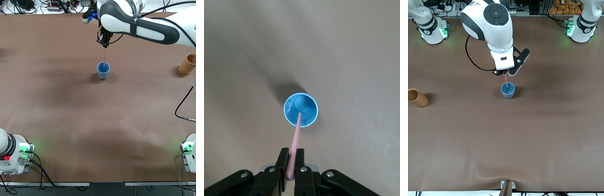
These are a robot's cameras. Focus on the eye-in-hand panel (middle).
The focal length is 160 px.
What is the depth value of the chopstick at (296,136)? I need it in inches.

7.9

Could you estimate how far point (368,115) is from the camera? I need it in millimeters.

446

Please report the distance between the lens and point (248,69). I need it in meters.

0.455

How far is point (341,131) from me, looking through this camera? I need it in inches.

18.0

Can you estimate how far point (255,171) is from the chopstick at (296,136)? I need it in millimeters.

372

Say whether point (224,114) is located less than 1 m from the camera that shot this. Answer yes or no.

Yes

